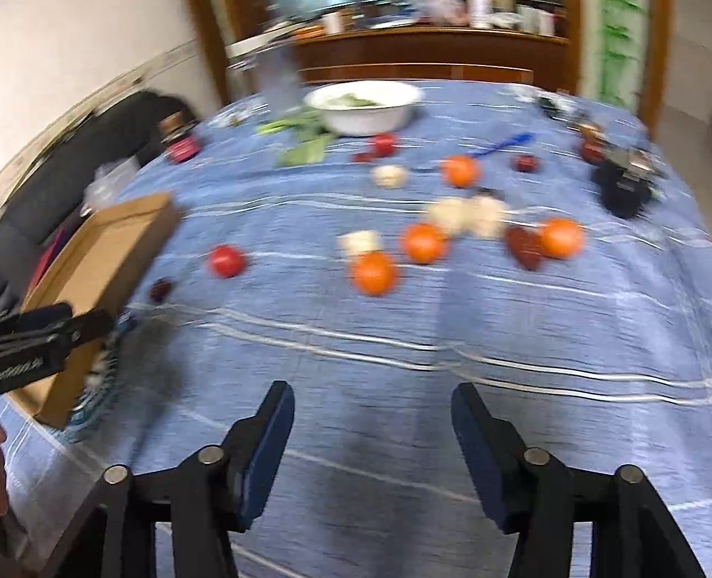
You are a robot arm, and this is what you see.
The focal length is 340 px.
(1) Measure point (x=216, y=330) to point (x=507, y=402), straight line. In centimeters, please. Answer in JSON.
Solution: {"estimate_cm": 21.6}
(2) What's the camera depth reading for point (x=507, y=402) in centimeters? Answer in JSON.
Solution: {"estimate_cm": 17.8}
(3) Say how much deeper point (x=622, y=156) sits than point (x=399, y=502). In centimeters, please. Answer in JSON.
Solution: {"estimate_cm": 8.5}
(4) At what distance from the camera does point (x=199, y=408) appear in centimeters? Answer in JSON.
Solution: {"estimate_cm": 21.2}
(5) From this vantage point, how far off is point (x=467, y=523) in centimeters? Answer in JSON.
Solution: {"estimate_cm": 13.7}
